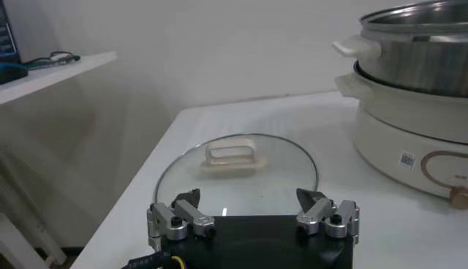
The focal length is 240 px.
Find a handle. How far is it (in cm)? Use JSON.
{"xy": [353, 87], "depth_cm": 35.9}
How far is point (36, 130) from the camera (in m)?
0.870
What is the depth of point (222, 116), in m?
0.671
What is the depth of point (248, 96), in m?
0.739
